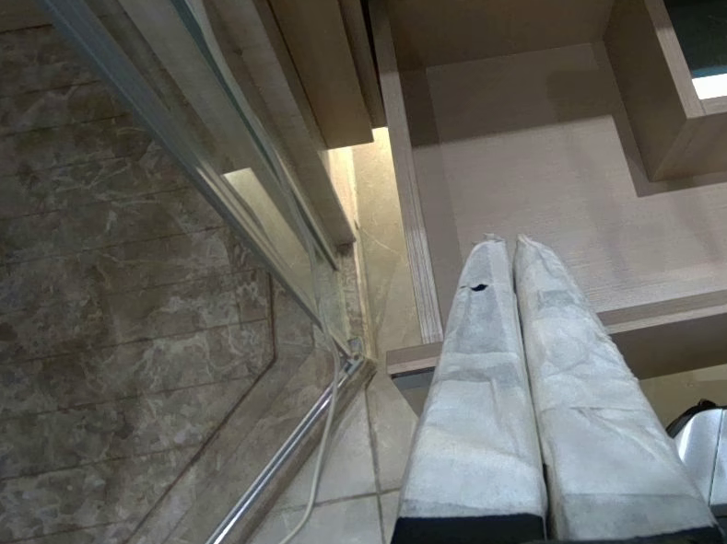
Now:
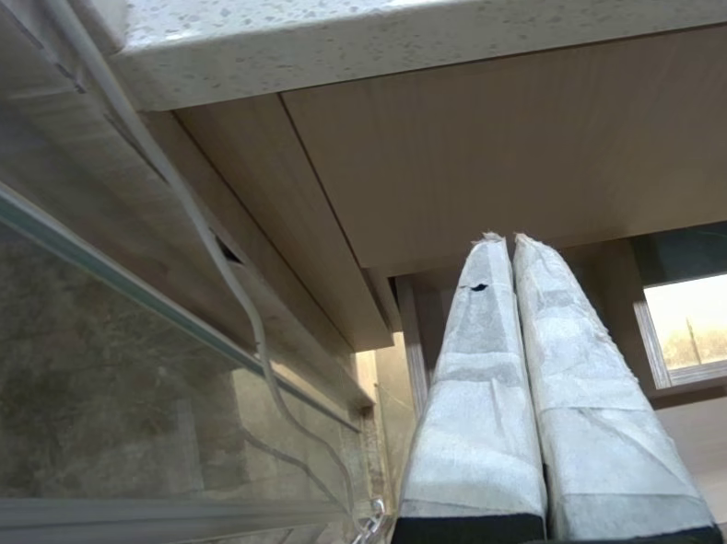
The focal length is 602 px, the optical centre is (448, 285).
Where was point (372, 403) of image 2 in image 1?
[352, 240]
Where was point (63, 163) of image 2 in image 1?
out of view
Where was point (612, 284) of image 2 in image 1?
[628, 37]
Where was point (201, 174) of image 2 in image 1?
out of view
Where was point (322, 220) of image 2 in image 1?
out of view
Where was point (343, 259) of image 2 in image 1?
out of view
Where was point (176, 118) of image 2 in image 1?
out of view
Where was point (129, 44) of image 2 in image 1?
out of view
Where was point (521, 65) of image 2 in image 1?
out of view
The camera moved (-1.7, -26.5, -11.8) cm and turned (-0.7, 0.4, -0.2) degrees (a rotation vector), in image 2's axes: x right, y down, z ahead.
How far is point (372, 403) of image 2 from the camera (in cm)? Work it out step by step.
Same point in image 1: (352, 240)
Lens distortion: small
Corrected for the turn = (352, 240) rotated by (0.7, -0.4, 0.2) degrees = (348, 232)
Disparity in y = 232 − 403 = -171 px
Pixels from centre = 232 − 285 = -53 px
Depth = (focal length × move down − pixels from centre × move ahead) / disparity = (602 × (-26.5) − (-53) × (-11.8)) / (-171) = (-15953 − 625.4) / (-171) = -16578.4 / (-171) = 96.9 cm
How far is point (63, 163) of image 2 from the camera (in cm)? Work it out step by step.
Same point in image 1: out of view, so can't triangulate
Estimated depth ≈ 26.9 cm
